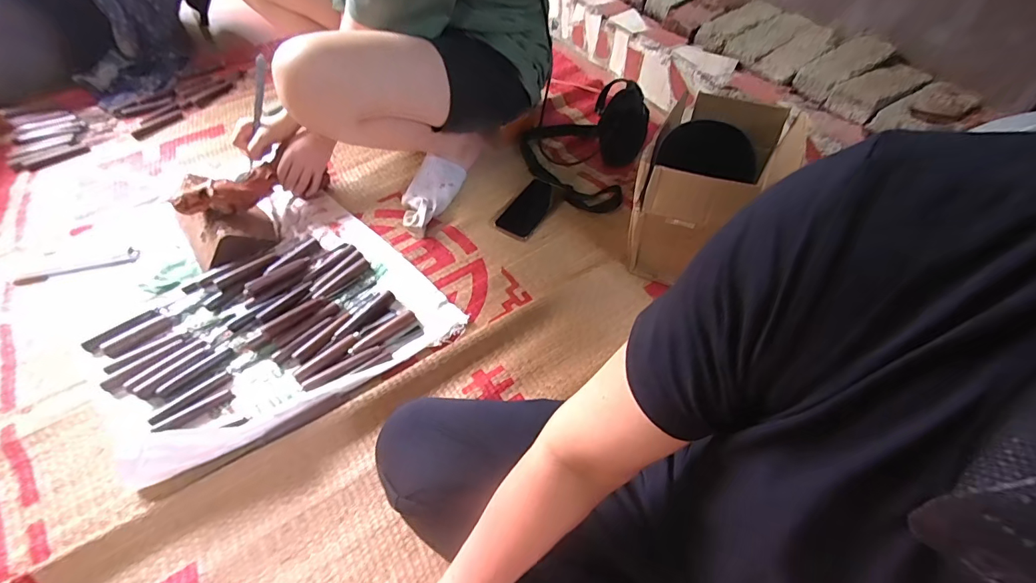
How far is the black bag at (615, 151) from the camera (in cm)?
94.7
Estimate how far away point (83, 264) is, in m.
0.782
